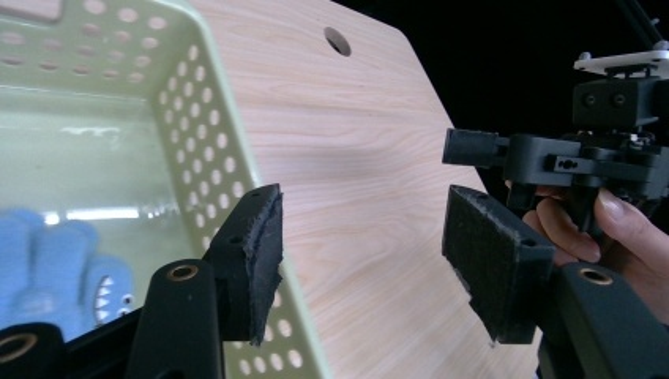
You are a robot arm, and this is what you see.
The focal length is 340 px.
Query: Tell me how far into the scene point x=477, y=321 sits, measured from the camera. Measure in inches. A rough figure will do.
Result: roughly 16in
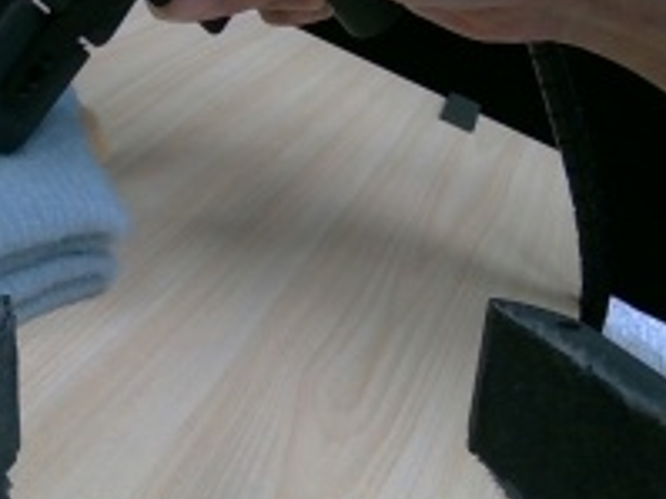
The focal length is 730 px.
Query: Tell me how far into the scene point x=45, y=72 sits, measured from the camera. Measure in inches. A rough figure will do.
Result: roughly 7in
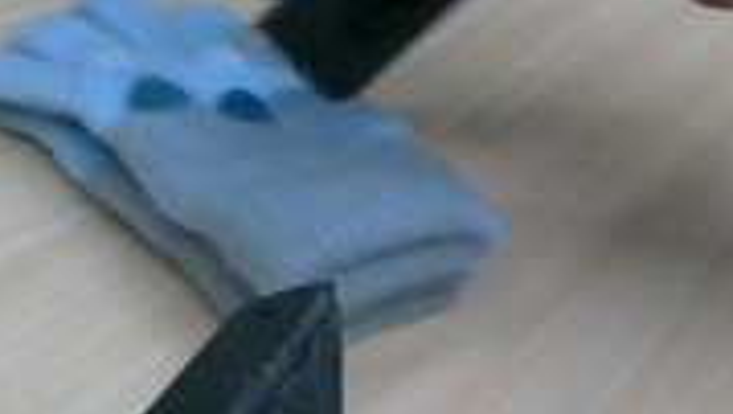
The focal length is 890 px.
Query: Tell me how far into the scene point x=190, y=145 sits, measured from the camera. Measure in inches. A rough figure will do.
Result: roughly 8in
